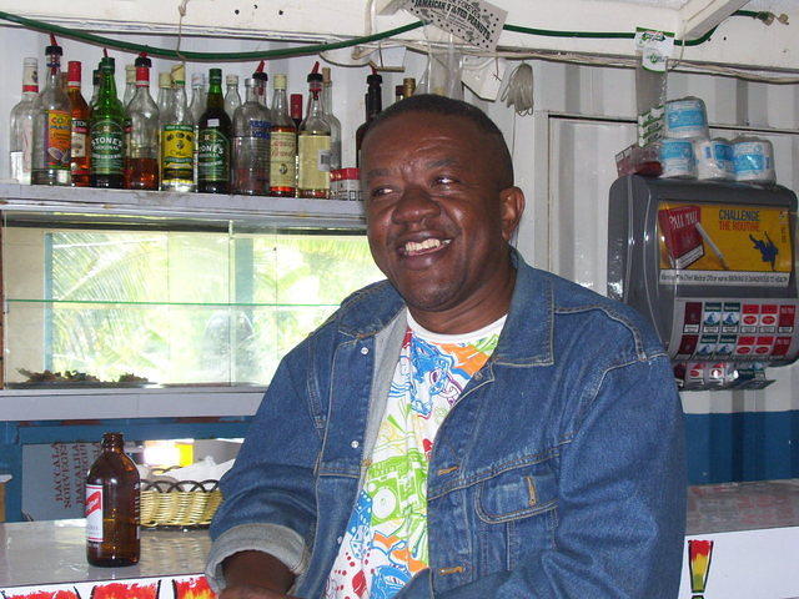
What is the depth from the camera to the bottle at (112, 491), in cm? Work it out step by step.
Opposite edges: (111, 432), (113, 567)
True size across the view ~ 16.7 cm
Apparent size = sqrt((113 - 111)**2 + (567 - 432)**2) = 135 px
Focal length ~ 1610 px
Depth = focal length * true size / apparent size = 1610 * 16.7 / 135 = 199.2 cm
